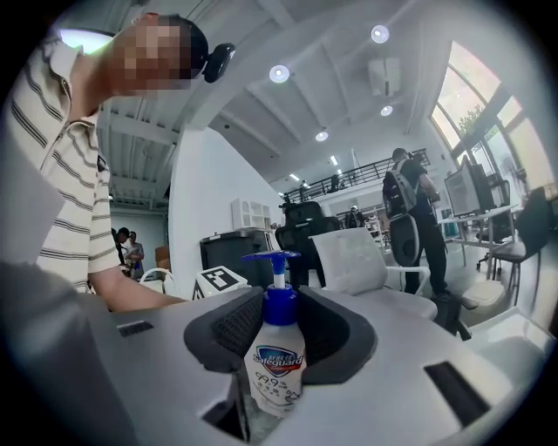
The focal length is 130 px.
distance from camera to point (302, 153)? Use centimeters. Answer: Along the camera's viewing axis, point (302, 153) is 556.6 cm out.
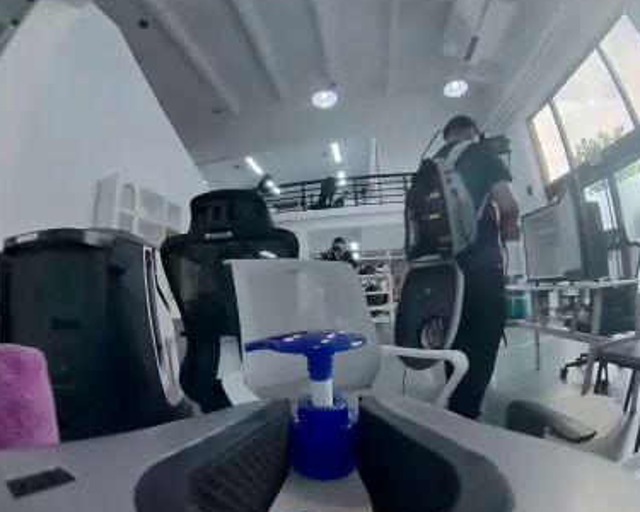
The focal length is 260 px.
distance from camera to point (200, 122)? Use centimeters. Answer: Along the camera's viewing axis, point (200, 122) is 549.8 cm out.
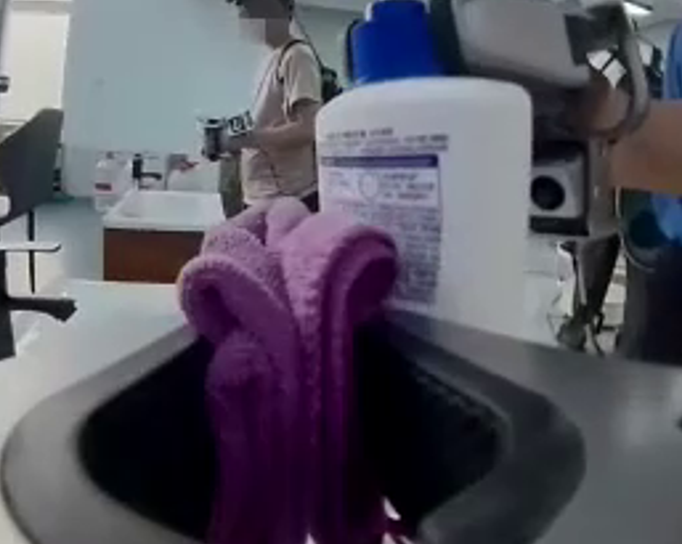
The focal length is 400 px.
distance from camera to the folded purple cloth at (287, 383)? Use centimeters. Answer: Along the camera's viewing axis, the folded purple cloth at (287, 383) is 8.7 cm out.
